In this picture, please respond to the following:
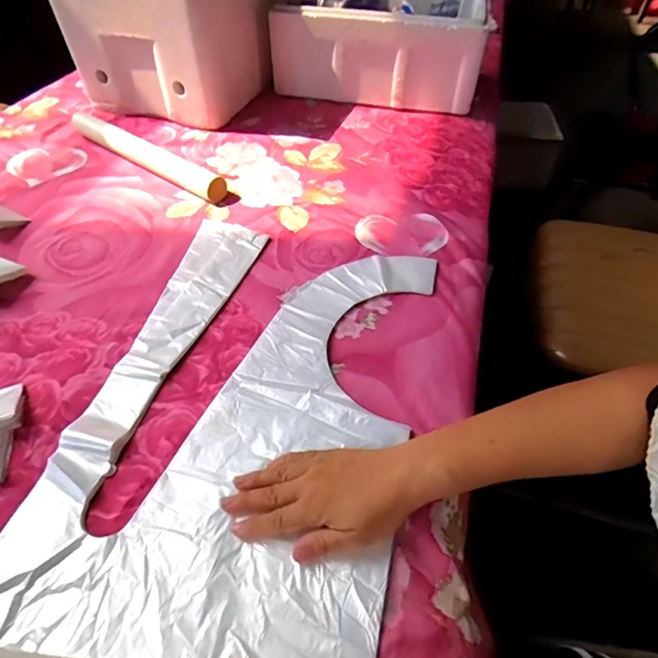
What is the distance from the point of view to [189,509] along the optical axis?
0.373 metres

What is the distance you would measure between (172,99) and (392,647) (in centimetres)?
84.2

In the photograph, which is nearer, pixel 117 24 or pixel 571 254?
pixel 117 24

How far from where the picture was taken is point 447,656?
0.317 metres

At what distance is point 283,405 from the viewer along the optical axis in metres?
0.438

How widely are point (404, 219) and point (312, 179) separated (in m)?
0.167

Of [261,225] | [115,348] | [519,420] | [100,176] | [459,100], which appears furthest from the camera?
[459,100]

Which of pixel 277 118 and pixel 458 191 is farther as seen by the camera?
pixel 277 118

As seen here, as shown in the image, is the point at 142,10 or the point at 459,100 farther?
the point at 459,100

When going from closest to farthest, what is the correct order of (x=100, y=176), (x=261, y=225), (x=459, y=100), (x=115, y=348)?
(x=115, y=348) → (x=261, y=225) → (x=100, y=176) → (x=459, y=100)

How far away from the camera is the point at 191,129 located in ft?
2.670

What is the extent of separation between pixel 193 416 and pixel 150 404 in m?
0.047

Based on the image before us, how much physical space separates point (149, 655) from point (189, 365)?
25.2cm

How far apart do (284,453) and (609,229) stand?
83.6 centimetres

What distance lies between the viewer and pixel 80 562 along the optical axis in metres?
0.347

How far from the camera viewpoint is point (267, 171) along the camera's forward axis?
2.383 feet

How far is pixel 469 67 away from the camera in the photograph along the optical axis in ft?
2.537

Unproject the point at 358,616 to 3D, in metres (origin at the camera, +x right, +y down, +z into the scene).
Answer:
(0.021, 0.206, 0.322)

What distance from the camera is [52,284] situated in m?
0.554

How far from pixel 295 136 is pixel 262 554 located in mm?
675

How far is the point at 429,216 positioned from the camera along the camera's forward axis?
2.113 feet

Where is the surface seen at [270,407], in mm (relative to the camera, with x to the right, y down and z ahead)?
(-57, 77, 437)

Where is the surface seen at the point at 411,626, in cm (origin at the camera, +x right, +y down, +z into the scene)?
(6.0, 21.5, 32.4)
